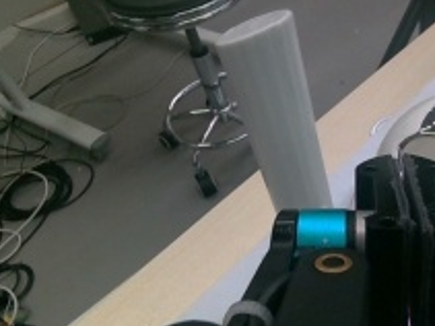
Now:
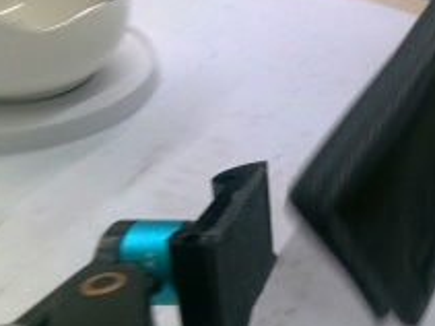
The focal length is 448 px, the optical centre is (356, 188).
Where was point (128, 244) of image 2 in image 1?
on the gripper
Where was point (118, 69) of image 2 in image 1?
out of view
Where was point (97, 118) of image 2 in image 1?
out of view
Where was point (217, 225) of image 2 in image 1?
on the gripper
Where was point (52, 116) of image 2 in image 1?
out of view
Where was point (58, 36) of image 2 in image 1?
out of view
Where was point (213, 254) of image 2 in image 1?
on the gripper
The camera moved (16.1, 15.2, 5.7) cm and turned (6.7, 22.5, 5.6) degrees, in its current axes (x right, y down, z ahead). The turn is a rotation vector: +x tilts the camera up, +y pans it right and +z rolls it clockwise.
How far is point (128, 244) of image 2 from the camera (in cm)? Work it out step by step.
Match in image 1: it moves with the camera, so can't triangulate
Depth by eye ~ 8.3 cm
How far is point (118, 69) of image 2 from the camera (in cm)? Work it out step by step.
Match in image 1: out of view, so can't triangulate
Depth by eye ~ 31.5 cm
